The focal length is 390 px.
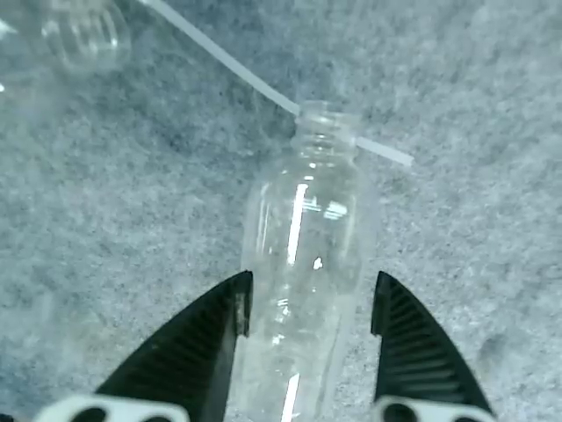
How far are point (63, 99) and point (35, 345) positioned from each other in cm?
11.9

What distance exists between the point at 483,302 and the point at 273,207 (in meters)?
0.097

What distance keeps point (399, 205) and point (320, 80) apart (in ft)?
0.176

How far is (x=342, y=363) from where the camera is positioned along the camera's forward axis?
178 millimetres

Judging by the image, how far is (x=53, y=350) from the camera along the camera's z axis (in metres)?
0.185

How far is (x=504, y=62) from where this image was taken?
125 millimetres

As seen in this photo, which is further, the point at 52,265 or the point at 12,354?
the point at 12,354

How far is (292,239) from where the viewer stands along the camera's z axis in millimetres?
141

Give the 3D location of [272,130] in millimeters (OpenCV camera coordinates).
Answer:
(-6, -28, 137)

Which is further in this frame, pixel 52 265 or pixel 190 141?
pixel 52 265

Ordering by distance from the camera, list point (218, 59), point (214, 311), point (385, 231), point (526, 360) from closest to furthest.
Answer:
point (214, 311) < point (218, 59) < point (385, 231) < point (526, 360)

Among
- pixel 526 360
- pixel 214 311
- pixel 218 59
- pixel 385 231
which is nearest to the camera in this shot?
pixel 214 311

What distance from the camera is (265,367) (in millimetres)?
164

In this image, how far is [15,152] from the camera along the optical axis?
14.5cm

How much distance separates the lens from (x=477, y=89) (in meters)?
0.128

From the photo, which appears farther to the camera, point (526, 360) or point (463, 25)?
point (526, 360)

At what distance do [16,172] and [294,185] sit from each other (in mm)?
104

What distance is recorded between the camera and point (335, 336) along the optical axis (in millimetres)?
163

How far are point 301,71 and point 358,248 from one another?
2.59 inches

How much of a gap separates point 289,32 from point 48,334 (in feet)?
0.549

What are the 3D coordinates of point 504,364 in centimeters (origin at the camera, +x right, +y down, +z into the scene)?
(9.5, 6.8, 17.6)

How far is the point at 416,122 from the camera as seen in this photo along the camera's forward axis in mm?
134

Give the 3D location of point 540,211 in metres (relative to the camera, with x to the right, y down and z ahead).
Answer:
(0.091, 0.000, 0.145)
